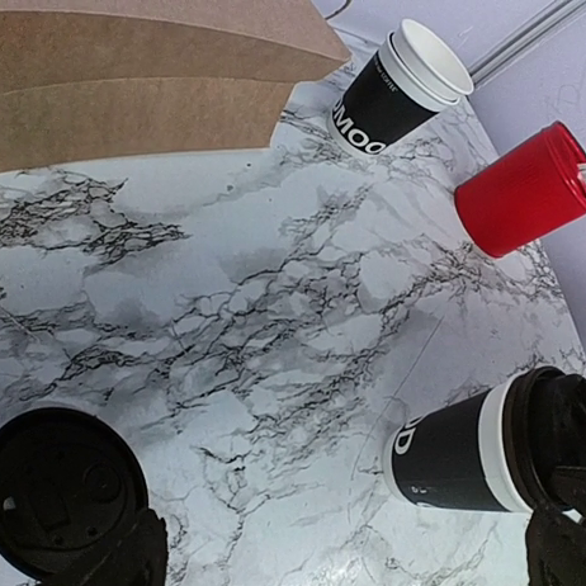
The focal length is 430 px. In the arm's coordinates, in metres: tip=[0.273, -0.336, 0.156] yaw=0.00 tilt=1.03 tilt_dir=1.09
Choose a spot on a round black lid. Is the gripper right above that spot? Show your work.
Round black lid: at (58, 478)
Spot straight below the gripper: (177, 509)
Gap right in the picture ≈ -0.064 m
Gap up in the picture ≈ 0.008 m
Picture right, in the arm's axes = (cos(yaw), sin(yaw)) = (cos(0.00), sin(0.00)) = (1.000, 0.000)
Picture up, in the arm's axes = (-sin(yaw), cos(yaw)) = (0.000, 1.000)
Move = gap right × picture right + gap up × picture up = -0.064 × (1.000, 0.000) + 0.008 × (0.000, 1.000) = (-0.064, 0.008) m
New position = tip + move = (0.273, -0.336) + (-0.064, 0.008) = (0.209, -0.328) m
Length of the move = √((-0.064)² + 0.008²) = 0.064 m
Lined up (within 0.02 m)? 0.064 ≥ 0.02, so no
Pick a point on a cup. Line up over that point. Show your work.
Cup: at (397, 91)
Spot straight below the gripper: (177, 509)
Gap right in the picture ≈ 0.105 m
Gap up in the picture ≈ 0.310 m
Picture right, in the arm's axes = (cos(yaw), sin(yaw)) = (cos(0.00), sin(0.00)) = (1.000, 0.000)
Picture up, in the arm's axes = (-sin(yaw), cos(yaw)) = (0.000, 1.000)
Move = gap right × picture right + gap up × picture up = 0.105 × (1.000, 0.000) + 0.310 × (0.000, 1.000) = (0.105, 0.310) m
New position = tip + move = (0.273, -0.336) + (0.105, 0.310) = (0.378, -0.026) m
Length of the move = √(0.105² + 0.310²) = 0.327 m
Already lined up (within 0.02 m)? 0.327 ≥ 0.02, so no
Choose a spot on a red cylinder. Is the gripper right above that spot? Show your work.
Red cylinder: at (527, 195)
Spot straight below the gripper: (177, 509)
Gap right in the picture ≈ 0.294 m
Gap up in the picture ≈ 0.296 m
Picture right, in the arm's axes = (cos(yaw), sin(yaw)) = (cos(0.00), sin(0.00)) = (1.000, 0.000)
Picture up, in the arm's axes = (-sin(yaw), cos(yaw)) = (0.000, 1.000)
Move = gap right × picture right + gap up × picture up = 0.294 × (1.000, 0.000) + 0.296 × (0.000, 1.000) = (0.294, 0.296) m
New position = tip + move = (0.273, -0.336) + (0.294, 0.296) = (0.567, -0.040) m
Length of the move = √(0.294² + 0.296²) = 0.417 m
Lined up (within 0.02 m)? 0.417 ≥ 0.02, so no
